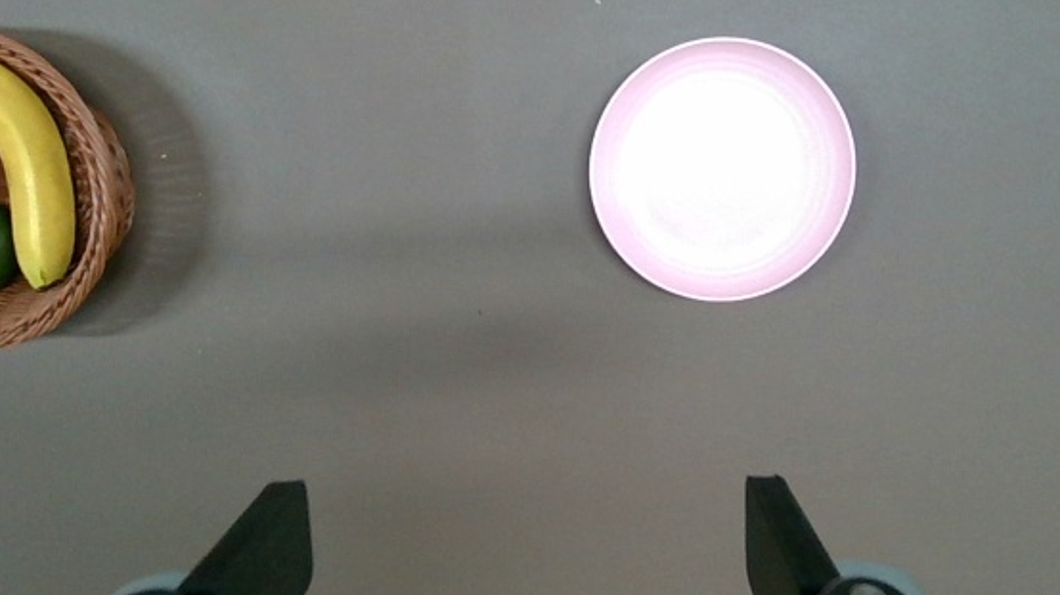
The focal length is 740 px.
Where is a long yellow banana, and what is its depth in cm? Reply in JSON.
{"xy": [25, 136], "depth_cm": 54.8}
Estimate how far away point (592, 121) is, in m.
0.580
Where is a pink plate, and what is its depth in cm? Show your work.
Position in the image: (722, 159)
Opposite edges: (590, 169), (854, 169)
Span in the image = 854 − 590 = 264 px
Real span ≈ 19.8 cm
Distance from the camera = focal length × real span / span in the image = 740 × 19.8 / 264 = 55.5 cm
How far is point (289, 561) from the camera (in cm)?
13.9
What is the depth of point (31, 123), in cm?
55.1
